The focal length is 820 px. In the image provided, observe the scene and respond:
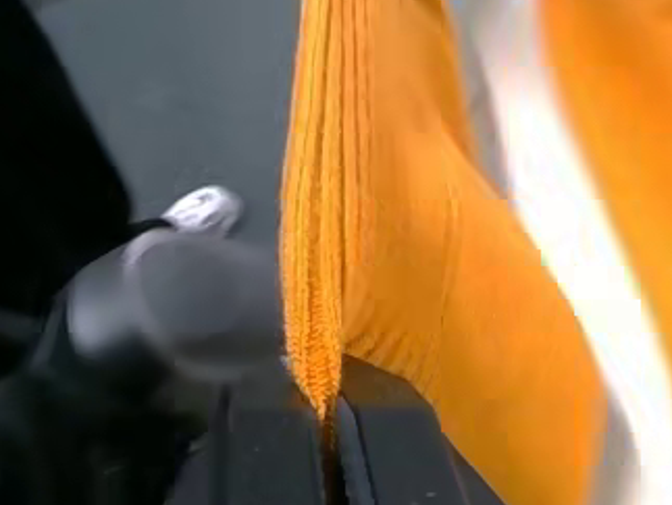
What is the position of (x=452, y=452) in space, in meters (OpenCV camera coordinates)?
(0.010, 0.018, 0.072)

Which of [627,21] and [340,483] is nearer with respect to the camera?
[340,483]

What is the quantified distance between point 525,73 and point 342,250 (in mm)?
150

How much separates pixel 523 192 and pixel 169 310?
20.6 centimetres

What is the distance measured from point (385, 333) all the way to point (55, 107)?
2.692 ft

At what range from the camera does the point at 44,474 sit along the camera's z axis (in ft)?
0.898

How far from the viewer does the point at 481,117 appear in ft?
0.733

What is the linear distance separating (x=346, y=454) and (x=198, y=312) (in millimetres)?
310

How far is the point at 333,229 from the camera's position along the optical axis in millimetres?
92

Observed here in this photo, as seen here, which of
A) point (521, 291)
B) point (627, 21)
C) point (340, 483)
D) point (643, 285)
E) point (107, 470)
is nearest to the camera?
point (340, 483)

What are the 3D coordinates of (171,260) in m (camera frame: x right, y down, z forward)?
(-0.078, 0.004, 0.381)

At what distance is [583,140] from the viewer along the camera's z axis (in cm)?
20.5

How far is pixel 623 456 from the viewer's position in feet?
0.535

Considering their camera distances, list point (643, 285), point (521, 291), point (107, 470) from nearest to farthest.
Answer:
point (521, 291)
point (643, 285)
point (107, 470)

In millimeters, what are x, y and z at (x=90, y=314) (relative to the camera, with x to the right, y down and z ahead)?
(-114, 29, 369)

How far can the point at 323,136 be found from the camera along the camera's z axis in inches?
3.95

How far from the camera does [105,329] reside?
0.363 meters

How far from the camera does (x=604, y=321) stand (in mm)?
181

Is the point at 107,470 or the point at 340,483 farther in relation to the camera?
the point at 107,470

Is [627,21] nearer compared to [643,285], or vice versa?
[643,285]

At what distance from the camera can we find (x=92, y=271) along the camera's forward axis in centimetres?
38.7

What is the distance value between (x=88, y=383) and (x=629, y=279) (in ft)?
0.779

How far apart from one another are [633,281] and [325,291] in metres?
0.115
